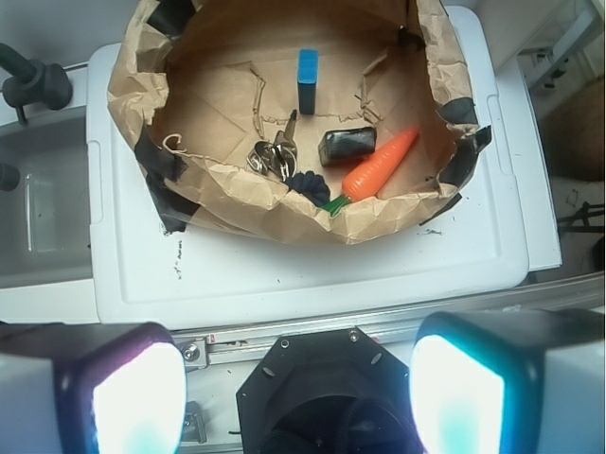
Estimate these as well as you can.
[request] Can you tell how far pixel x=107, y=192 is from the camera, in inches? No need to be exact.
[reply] 12 inches.
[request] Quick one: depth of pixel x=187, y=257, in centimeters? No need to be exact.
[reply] 31 centimeters.
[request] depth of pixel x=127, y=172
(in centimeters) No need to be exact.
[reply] 31 centimeters.
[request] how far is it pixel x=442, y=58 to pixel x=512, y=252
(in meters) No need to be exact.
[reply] 0.21 meters.
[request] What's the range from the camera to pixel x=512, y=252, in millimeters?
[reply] 306 millimeters.
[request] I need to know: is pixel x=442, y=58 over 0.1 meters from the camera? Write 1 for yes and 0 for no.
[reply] 1
